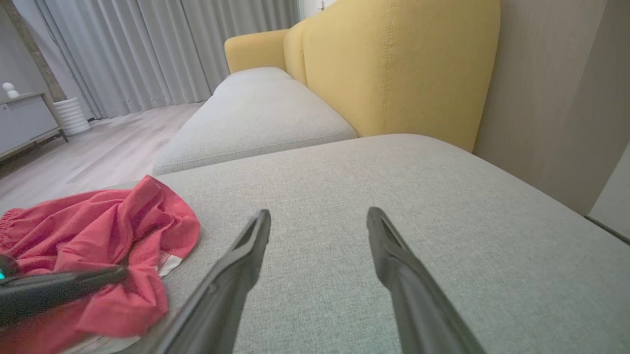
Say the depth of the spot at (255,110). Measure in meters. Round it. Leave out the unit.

0.81

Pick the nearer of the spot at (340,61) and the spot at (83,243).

spot at (83,243)

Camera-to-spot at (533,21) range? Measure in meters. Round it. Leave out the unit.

0.46

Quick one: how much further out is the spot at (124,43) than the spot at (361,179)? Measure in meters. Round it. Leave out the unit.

2.63

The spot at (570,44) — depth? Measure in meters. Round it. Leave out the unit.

0.41

